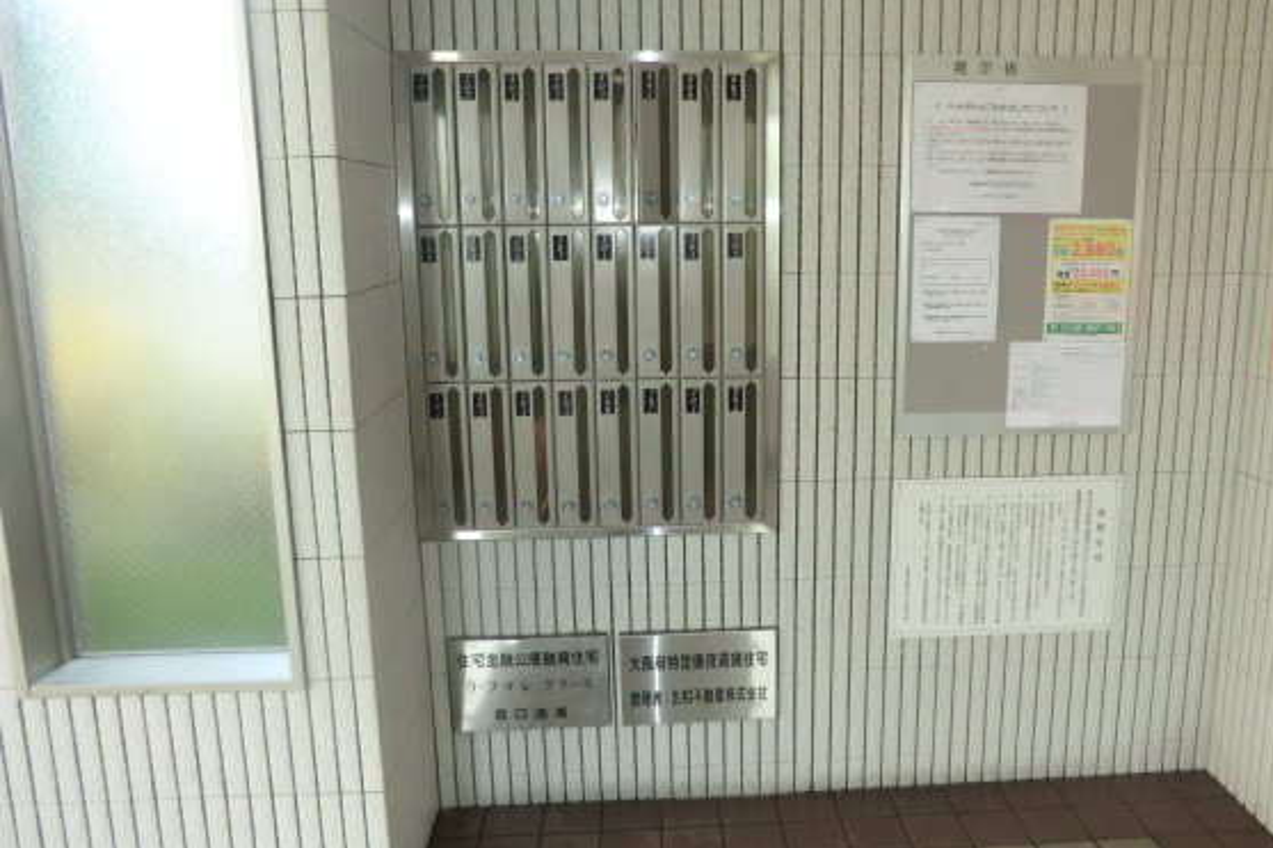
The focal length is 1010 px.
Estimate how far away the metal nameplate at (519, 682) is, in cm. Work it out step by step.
Endpoints: (448, 685), (612, 680)
Real size ≈ 41.4 cm
Size in the image = √((612 - 448)² + (685 - 680)²) = 164 px
Depth = focal length · real size / size in the image = 1010 · 41.4 / 164 = 255.0 cm
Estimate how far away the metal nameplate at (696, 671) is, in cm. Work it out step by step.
Endpoints: (617, 680), (777, 672)
Real size ≈ 41.0 cm
Size in the image = √((777 - 617)² + (680 - 672)²) = 160 px
Depth = focal length · real size / size in the image = 1010 · 41.0 / 160 = 258.8 cm
